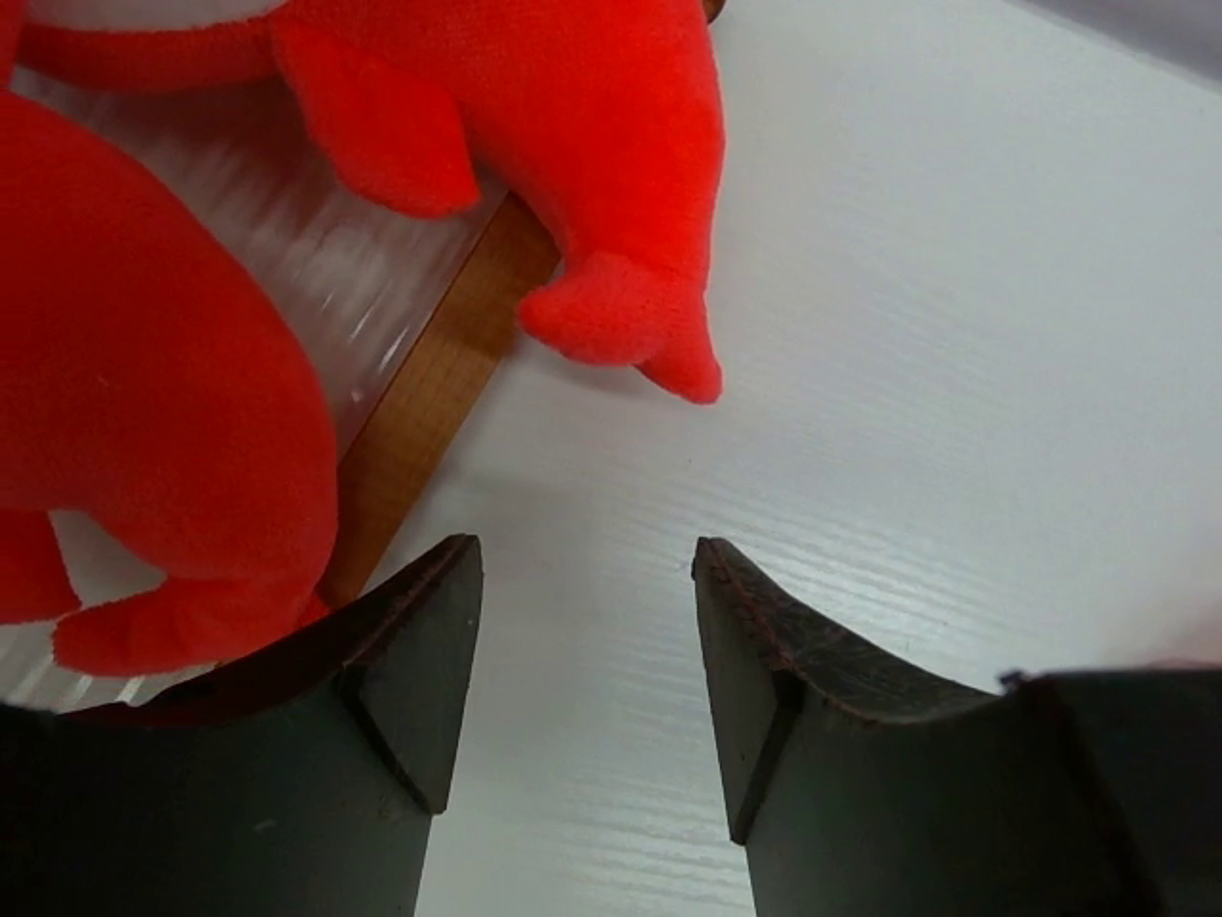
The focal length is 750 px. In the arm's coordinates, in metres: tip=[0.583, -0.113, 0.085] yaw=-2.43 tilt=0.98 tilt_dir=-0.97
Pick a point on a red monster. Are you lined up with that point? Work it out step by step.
Red monster: pixel (587, 100)
Going straight down, the gripper lands at: (560, 544)
Gap right in the picture ≈ -0.001 m
Gap up in the picture ≈ 0.086 m
Picture right, in the arm's axes = (cos(yaw), sin(yaw)) = (cos(-2.43), sin(-2.43)) = (-0.757, -0.653)
Picture up, in the arm's axes = (-sin(yaw), cos(yaw)) = (0.653, -0.757)
Move = gap right × picture right + gap up × picture up = -0.001 × (-0.757, -0.653) + 0.086 × (0.653, -0.757) = (0.057, -0.064) m
New position = tip + move = (0.583, -0.113) + (0.057, -0.064) = (0.640, -0.177) m
Distance to move = √(0.057² + (-0.064)²) = 0.086 m
Lined up (within 0.02 m)? 0.086 ≥ 0.02, so no
